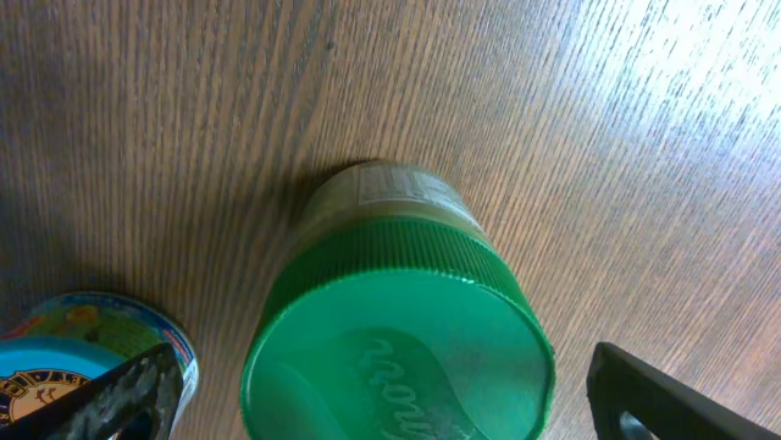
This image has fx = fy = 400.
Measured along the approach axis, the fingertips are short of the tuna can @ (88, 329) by 0.040m.
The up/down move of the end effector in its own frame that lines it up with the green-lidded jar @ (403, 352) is 0.016m up.
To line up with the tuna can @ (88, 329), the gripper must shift left.
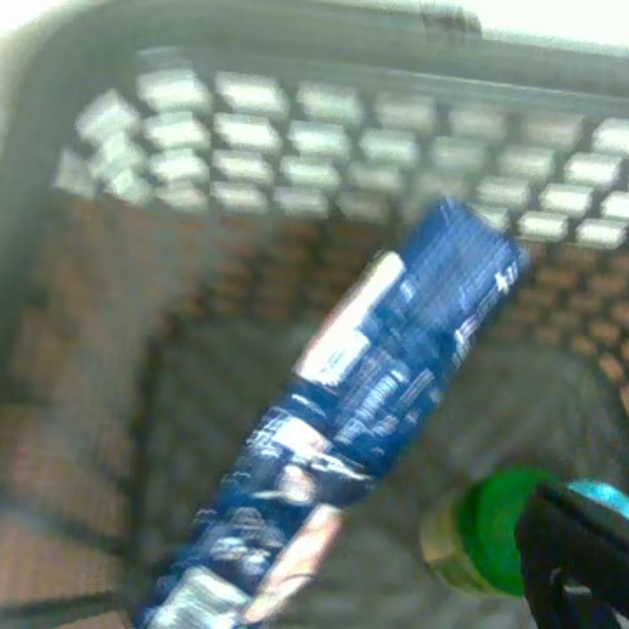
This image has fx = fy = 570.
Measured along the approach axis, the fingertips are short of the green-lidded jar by 0.152m.
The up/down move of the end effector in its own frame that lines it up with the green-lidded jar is 0.178m down.
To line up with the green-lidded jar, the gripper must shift right.
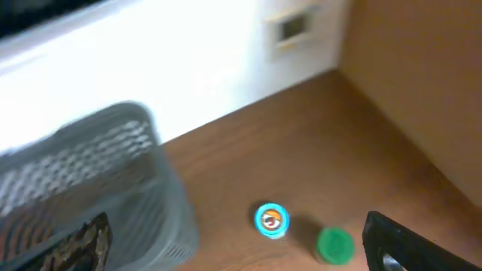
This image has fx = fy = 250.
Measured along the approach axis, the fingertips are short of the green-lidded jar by 0.257m.
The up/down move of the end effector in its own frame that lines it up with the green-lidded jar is 0.302m down.
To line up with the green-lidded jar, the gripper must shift right.
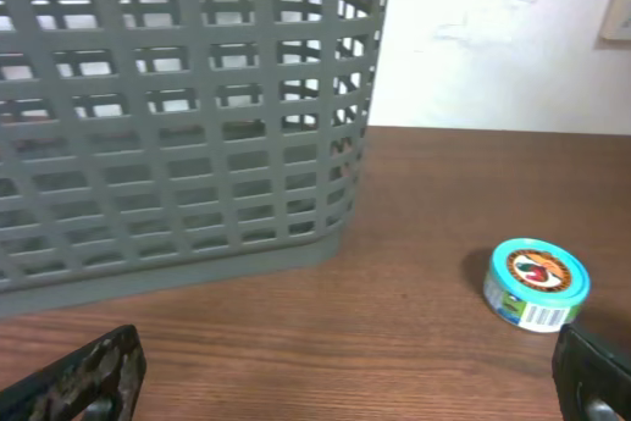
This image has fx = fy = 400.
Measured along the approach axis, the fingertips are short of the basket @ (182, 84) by 0.149m.
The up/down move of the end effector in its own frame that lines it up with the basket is 0.039m up.
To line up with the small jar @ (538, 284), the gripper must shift right.
